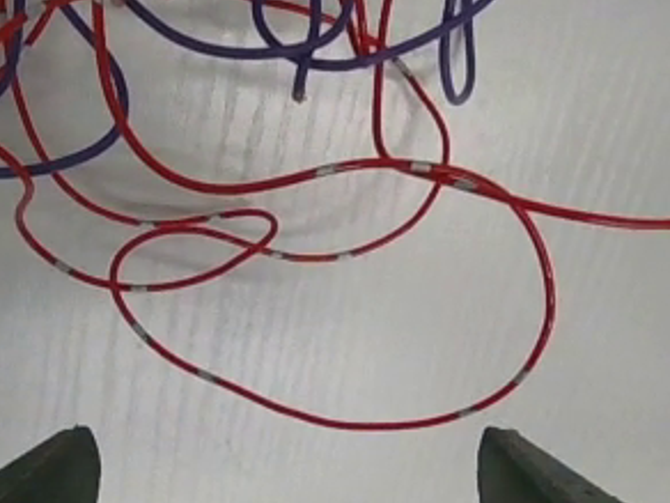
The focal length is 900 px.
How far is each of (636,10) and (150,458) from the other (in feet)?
0.484

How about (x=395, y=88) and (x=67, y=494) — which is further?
(x=395, y=88)

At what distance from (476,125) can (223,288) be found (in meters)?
0.066

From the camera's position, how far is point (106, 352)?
0.620ft

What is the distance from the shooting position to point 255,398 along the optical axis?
8.01 inches

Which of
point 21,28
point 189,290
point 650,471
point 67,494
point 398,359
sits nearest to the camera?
point 67,494

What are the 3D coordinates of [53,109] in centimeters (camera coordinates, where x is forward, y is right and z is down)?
(17.2, -5.4, -2.7)

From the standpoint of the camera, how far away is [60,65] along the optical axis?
17.1 centimetres

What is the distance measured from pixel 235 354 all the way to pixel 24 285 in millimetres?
48

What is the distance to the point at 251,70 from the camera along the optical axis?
18.3cm

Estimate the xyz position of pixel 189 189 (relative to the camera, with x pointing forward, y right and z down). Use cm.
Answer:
(18.5, -3.0, -1.2)

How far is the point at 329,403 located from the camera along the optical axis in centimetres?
21.1

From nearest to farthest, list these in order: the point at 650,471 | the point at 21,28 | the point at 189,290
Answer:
the point at 21,28 → the point at 189,290 → the point at 650,471

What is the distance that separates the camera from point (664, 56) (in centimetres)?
21.4

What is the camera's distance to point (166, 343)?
0.193 m

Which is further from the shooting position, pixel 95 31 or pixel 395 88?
pixel 395 88

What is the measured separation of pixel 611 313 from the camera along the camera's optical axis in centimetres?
23.1

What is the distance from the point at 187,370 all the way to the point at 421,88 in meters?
0.079

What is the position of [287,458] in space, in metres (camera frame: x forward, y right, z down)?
(0.211, -0.011, 0.049)

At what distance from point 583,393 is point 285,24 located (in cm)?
12.3

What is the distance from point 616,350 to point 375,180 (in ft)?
0.275

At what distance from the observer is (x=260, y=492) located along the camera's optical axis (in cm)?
21.1

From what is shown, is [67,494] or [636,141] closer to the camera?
[67,494]
